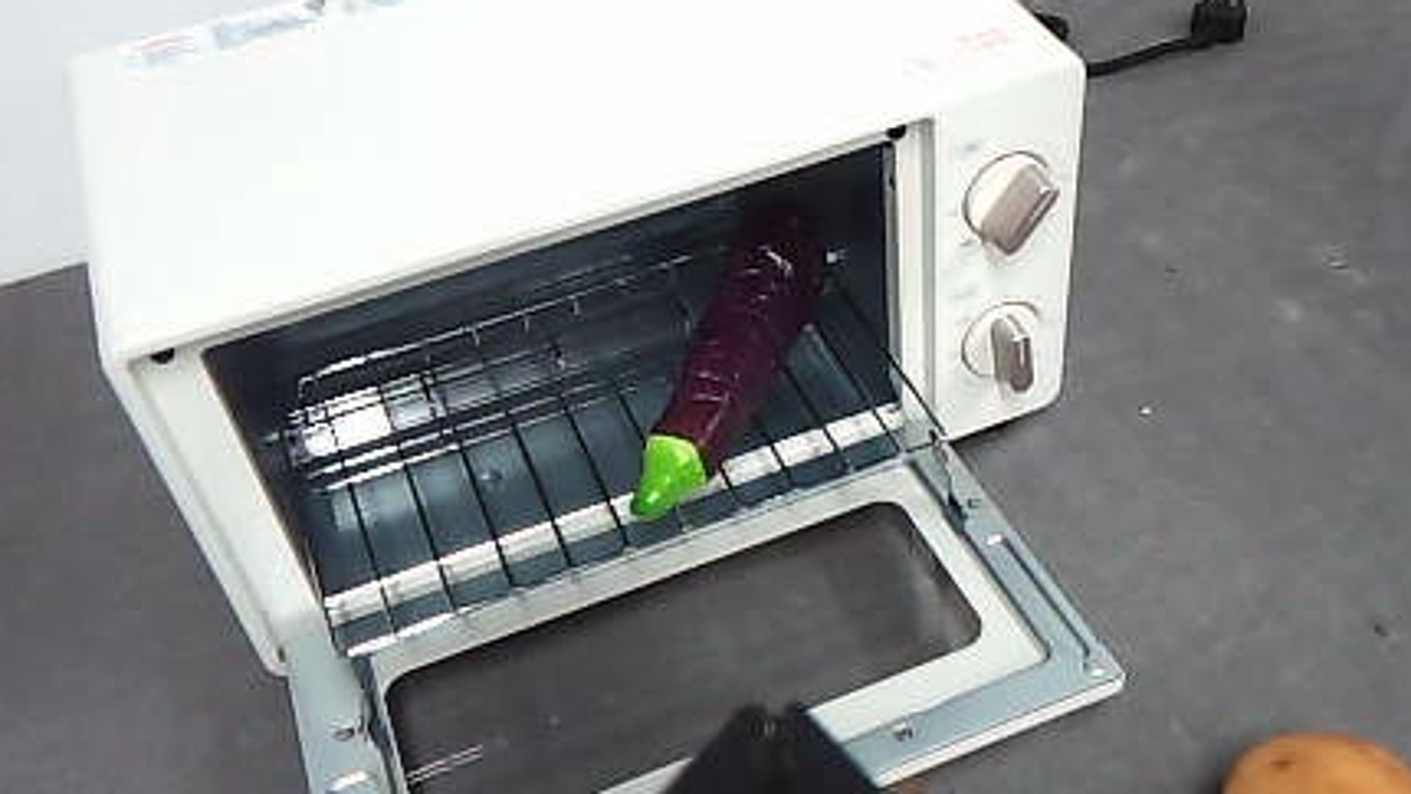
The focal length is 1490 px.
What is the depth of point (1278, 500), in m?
0.657
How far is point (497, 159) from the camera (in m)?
0.535
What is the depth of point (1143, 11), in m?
0.952
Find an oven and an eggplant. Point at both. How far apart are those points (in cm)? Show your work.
Oven: at (411, 214), depth: about 51.4 cm
Eggplant: at (769, 280), depth: about 63.0 cm
Difference across the image: about 12.4 cm
Depth difference = 63.0 - 51.4 = 11.6 cm
Total distance = sqrt(difference across the image^2 + depth difference^2) = sqrt(12.4^2 + 11.6^2) = 17.0 cm
